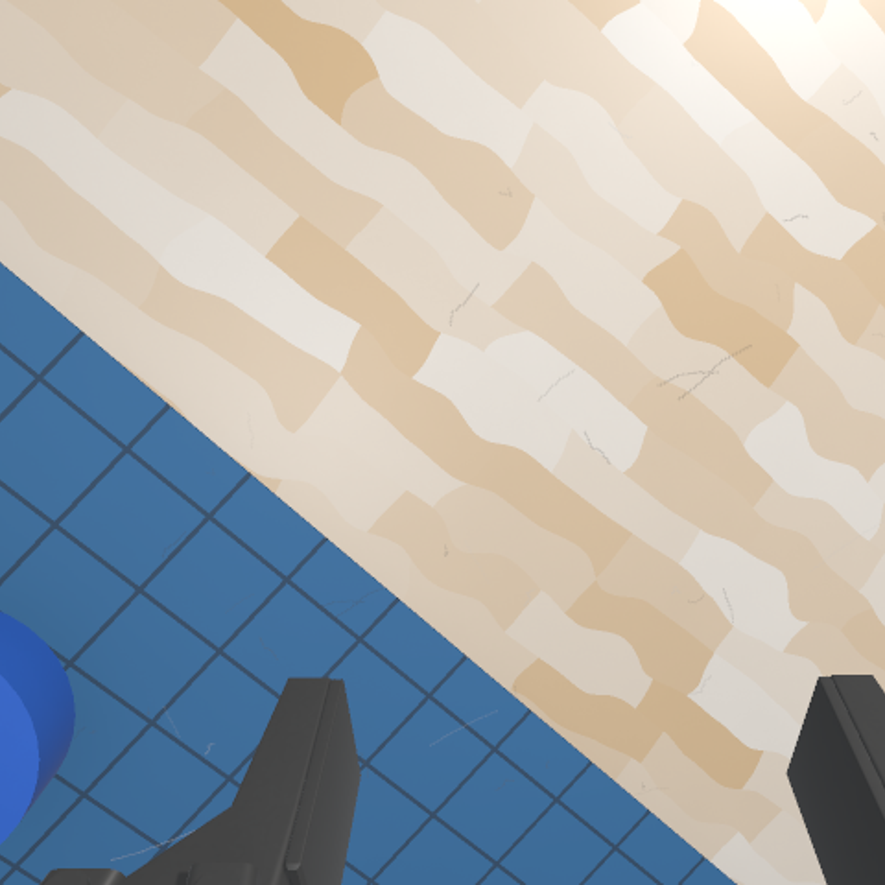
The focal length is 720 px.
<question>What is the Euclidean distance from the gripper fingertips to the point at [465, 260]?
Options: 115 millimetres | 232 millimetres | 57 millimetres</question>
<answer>115 millimetres</answer>
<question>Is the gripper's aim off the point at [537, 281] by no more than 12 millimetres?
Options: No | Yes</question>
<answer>No</answer>
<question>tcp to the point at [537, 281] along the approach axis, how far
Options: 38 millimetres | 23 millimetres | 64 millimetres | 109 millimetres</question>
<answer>109 millimetres</answer>
